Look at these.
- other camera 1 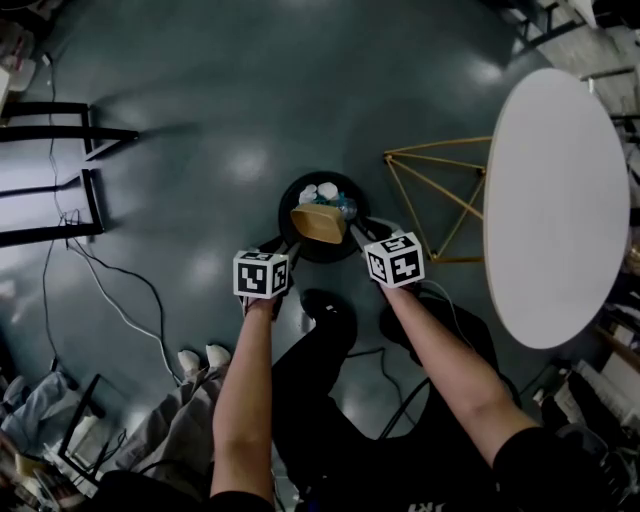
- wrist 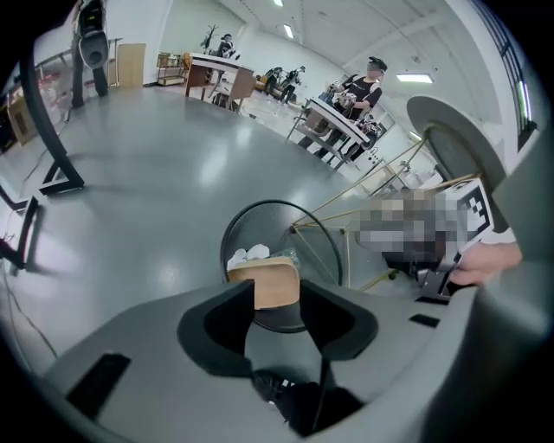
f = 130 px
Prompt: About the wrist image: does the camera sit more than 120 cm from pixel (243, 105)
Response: yes

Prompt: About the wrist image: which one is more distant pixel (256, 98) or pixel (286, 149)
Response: Pixel (256, 98), it's more distant.

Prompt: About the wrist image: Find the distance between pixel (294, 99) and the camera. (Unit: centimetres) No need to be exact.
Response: 449 cm or so.

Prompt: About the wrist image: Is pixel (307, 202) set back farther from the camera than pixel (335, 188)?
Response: no

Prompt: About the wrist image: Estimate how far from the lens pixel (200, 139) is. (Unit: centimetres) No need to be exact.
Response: 67 cm.

